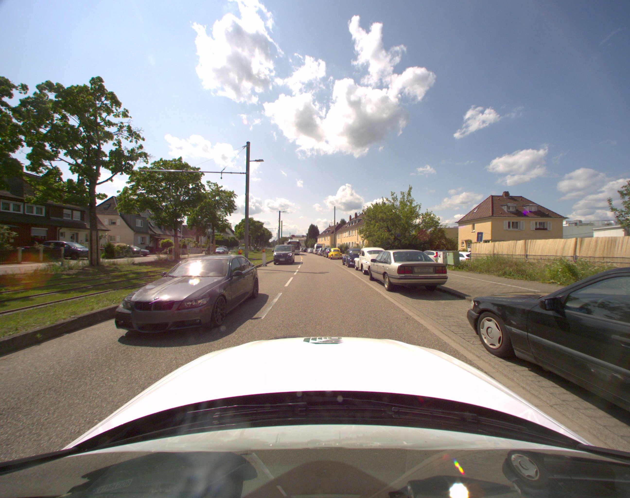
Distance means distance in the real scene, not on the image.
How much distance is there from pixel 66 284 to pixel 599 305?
15.2m

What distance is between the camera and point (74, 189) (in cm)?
1474

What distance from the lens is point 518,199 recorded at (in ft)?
126

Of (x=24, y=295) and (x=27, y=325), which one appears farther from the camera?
(x=24, y=295)

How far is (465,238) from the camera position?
135 feet

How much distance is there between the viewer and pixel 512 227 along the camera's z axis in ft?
116

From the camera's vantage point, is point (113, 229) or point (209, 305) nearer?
point (209, 305)

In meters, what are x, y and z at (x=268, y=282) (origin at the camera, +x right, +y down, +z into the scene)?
(-2.35, 1.59, 10.88)

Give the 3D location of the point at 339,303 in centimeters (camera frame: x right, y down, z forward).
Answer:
(56, 154, 657)

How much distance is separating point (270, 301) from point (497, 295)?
537 cm

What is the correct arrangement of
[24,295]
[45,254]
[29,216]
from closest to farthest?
[24,295] → [45,254] → [29,216]

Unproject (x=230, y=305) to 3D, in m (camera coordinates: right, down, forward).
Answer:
(-1.99, 1.28, 5.27)

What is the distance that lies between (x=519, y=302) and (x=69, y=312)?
858cm

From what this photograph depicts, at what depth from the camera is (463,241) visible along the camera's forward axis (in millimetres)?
41760

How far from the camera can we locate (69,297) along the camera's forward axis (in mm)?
7261

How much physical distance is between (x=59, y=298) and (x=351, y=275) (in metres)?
11.2

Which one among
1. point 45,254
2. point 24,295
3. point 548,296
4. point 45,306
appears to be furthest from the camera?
point 45,254

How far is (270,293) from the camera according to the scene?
8056 millimetres

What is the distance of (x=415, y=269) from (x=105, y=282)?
42.4ft

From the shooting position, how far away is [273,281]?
438 inches

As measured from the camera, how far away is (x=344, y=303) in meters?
6.51

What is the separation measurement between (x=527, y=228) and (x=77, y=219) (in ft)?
202

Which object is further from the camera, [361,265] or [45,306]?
[361,265]
